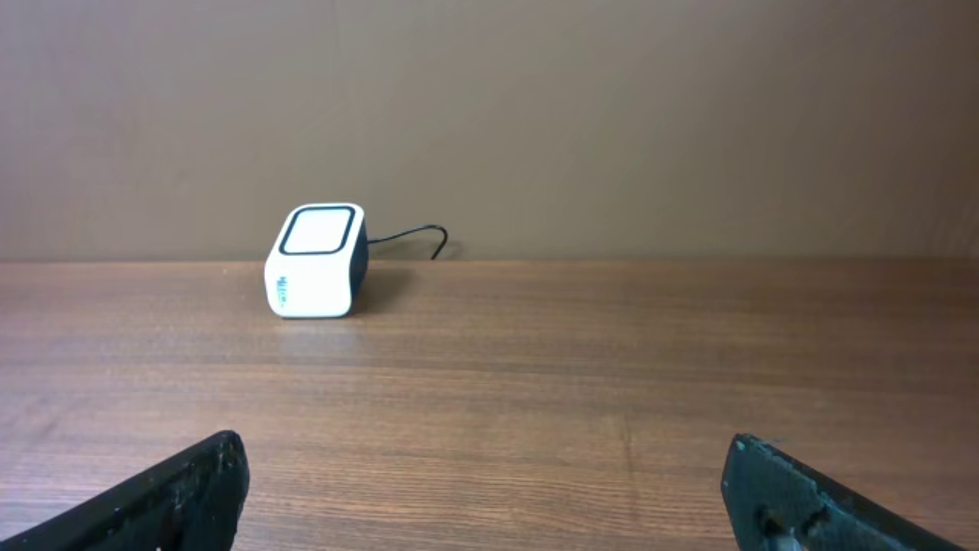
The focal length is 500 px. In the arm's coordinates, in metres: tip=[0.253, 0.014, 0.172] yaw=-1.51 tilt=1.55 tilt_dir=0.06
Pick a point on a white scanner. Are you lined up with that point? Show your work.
White scanner: pixel (317, 260)
Spot straight below the gripper: below the picture
Gap right in the picture ≈ -0.178 m
Gap up in the picture ≈ 0.390 m
Picture right, in the arm's axes = (cos(yaw), sin(yaw)) = (cos(-1.51), sin(-1.51)) = (0.061, -0.998)
Picture up, in the arm's axes = (-sin(yaw), cos(yaw)) = (0.998, 0.061)
Move = gap right * picture right + gap up * picture up = -0.178 * (0.061, -0.998) + 0.390 * (0.998, 0.061) = (0.378, 0.201) m
Target = tip + move = (0.253, 0.014) + (0.378, 0.201) = (0.631, 0.215) m
Length of the move = sqrt(0.378^2 + 0.201^2) = 0.428 m
Lined up (within 0.02 m)? 0.428 >= 0.02, so no
